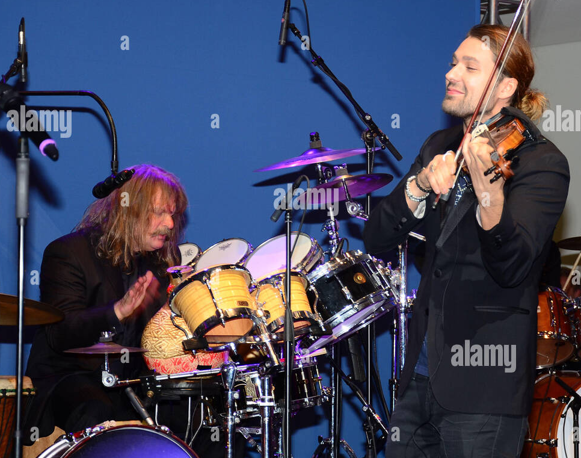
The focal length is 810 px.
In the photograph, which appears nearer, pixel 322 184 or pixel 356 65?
pixel 322 184

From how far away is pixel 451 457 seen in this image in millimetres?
2373

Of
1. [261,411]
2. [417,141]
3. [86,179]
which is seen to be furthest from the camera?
[417,141]

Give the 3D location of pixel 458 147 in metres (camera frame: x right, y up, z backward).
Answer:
(0.57, 0.28, -2.73)

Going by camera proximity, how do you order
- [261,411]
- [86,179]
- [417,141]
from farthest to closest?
1. [417,141]
2. [86,179]
3. [261,411]

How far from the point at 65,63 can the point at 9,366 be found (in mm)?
1767

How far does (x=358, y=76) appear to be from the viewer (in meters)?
5.52

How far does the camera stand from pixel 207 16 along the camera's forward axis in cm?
513

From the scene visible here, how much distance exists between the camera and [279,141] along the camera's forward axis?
5.31 m

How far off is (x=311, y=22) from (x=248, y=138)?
92cm

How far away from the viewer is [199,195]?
5.11 metres

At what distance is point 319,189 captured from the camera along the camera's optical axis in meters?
4.02

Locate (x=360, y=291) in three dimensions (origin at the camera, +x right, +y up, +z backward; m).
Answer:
(0.33, -0.29, -3.76)

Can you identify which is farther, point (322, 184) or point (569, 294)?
point (569, 294)

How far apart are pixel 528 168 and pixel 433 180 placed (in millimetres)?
302

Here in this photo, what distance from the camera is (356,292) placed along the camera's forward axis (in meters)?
3.76

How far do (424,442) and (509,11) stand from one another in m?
5.25

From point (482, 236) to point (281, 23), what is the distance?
3.23 m

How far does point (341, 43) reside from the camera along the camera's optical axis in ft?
18.0

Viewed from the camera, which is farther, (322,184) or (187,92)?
(187,92)

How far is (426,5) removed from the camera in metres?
5.72

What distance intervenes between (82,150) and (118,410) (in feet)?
5.48

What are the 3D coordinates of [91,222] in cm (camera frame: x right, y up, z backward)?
(-107, 3, -437)
